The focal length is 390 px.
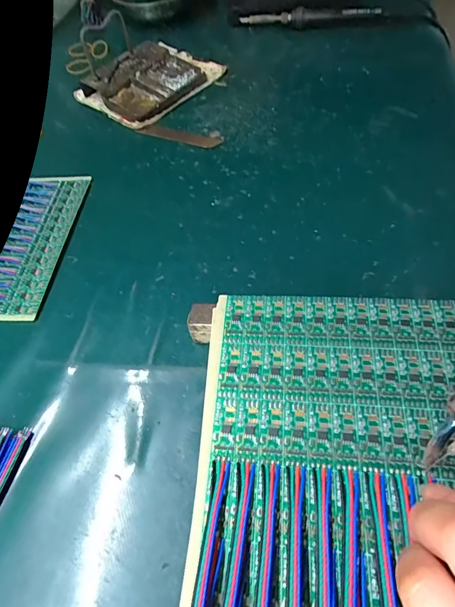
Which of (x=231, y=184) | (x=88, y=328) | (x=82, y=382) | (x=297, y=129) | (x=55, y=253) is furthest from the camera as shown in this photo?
(x=297, y=129)

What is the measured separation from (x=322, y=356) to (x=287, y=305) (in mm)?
38

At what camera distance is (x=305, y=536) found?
172 mm

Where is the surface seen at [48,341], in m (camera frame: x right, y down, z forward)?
(-0.134, 0.028, 0.293)

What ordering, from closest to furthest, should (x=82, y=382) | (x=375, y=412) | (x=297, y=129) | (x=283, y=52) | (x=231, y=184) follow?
(x=375, y=412) → (x=82, y=382) → (x=231, y=184) → (x=297, y=129) → (x=283, y=52)

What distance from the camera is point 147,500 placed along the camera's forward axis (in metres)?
0.227

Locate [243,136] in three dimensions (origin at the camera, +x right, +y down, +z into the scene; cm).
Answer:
(1.7, -17.7, 41.6)

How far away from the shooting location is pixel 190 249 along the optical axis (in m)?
0.334

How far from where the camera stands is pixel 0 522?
227 mm

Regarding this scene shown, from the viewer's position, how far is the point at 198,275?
317 millimetres

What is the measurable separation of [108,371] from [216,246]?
13.4 centimetres

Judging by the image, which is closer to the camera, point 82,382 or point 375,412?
point 375,412

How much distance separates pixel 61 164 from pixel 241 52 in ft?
0.935

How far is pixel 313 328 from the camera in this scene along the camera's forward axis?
0.738 feet

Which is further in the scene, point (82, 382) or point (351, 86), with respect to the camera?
point (351, 86)

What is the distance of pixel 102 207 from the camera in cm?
37.1

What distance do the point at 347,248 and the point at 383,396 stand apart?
152 millimetres

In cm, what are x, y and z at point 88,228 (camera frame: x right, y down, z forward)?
(-12.7, -6.8, 35.7)

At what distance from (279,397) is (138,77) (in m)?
0.431

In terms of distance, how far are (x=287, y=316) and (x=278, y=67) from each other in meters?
0.399

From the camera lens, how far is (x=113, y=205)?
37.3cm

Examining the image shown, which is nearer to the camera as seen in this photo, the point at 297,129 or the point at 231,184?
the point at 231,184

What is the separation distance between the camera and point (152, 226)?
35.4cm
